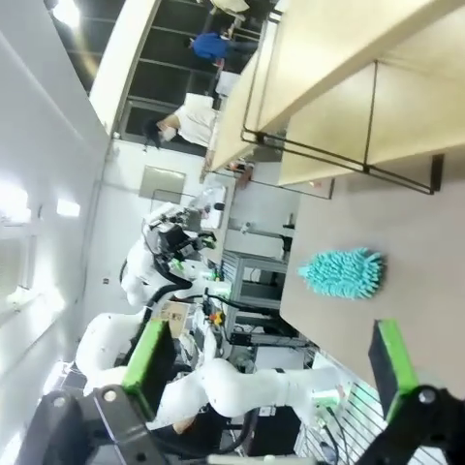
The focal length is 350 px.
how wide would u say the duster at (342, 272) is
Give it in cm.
10.6 centimeters
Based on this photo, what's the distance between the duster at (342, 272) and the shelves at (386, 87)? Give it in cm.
40.2 centimeters
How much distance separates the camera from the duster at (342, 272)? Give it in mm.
743 millimeters
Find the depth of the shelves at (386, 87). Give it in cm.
48.5 centimeters
